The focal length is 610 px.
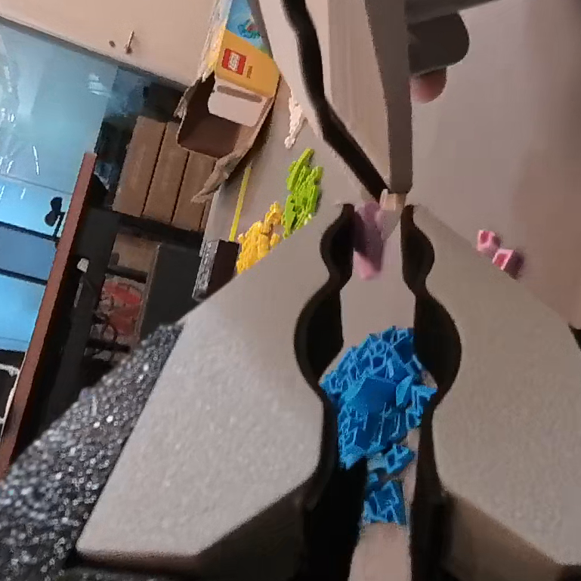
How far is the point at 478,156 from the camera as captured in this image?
219 mm

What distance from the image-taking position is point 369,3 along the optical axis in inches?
5.01

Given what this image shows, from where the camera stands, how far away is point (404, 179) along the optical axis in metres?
0.136

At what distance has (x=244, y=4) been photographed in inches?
22.59

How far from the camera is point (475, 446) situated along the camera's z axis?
0.242 ft

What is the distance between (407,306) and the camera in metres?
0.243

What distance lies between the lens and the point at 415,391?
21.4cm

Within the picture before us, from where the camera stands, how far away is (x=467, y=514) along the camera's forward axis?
0.067m
